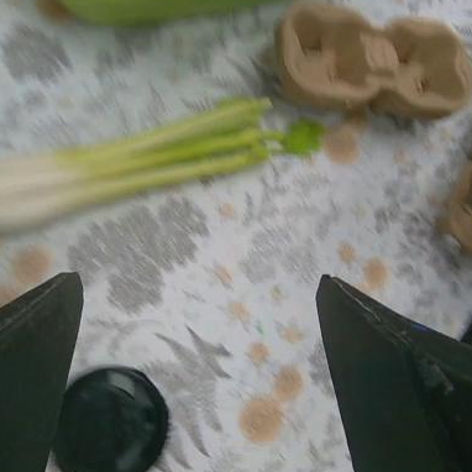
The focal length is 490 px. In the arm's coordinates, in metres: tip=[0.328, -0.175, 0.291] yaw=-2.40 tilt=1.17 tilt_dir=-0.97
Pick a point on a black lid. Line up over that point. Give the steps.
Black lid: at (113, 424)
Where the gripper would land: (96, 334)
Offset right in the image ≈ 0.016 m
Offset up in the image ≈ -0.069 m
Image right, in the arm's axes = (cos(yaw), sin(yaw)) = (cos(-2.40), sin(-2.40)) = (-0.737, -0.675)
Image up, in the arm's axes = (-sin(yaw), cos(yaw)) = (0.675, -0.737)
Move = offset right * image right + offset up * image up = 0.016 * (-0.737, -0.675) + (-0.069) * (0.675, -0.737) = (-0.058, 0.040) m
Target = tip + move = (0.328, -0.175) + (-0.058, 0.040) = (0.270, -0.135) m
Length of the move = sqrt((-0.058)^2 + 0.040^2) = 0.070 m
Lined up already (within 0.02 m)? 0.070 >= 0.02, so no
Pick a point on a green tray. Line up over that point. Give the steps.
Green tray: at (105, 4)
Where the gripper would land: (96, 334)
Offset right in the image ≈ -0.019 m
Offset up in the image ≈ 0.268 m
Image right, in the arm's axes = (cos(yaw), sin(yaw)) = (cos(-2.40), sin(-2.40)) = (-0.737, -0.675)
Image up, in the arm's axes = (-sin(yaw), cos(yaw)) = (0.675, -0.737)
Move = offset right * image right + offset up * image up = -0.019 * (-0.737, -0.675) + 0.268 * (0.675, -0.737) = (0.195, -0.185) m
Target = tip + move = (0.328, -0.175) + (0.195, -0.185) = (0.523, -0.360) m
Length of the move = sqrt(0.195^2 + (-0.185)^2) = 0.269 m
Lined up already (within 0.02 m)? 0.269 >= 0.02, so no
